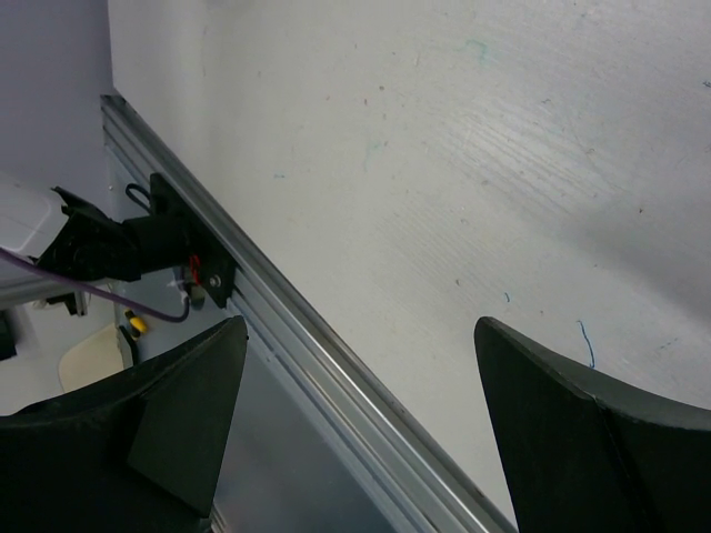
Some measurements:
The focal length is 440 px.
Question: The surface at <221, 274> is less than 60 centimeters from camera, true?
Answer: yes

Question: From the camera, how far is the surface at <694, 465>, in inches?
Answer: 2.0 inches

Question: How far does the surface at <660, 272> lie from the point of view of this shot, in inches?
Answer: 6.9 inches

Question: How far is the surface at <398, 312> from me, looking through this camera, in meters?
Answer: 0.296 meters

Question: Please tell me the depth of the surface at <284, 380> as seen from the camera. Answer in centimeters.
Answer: 43.4 centimeters

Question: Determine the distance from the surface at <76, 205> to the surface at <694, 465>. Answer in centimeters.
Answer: 48.4 centimeters

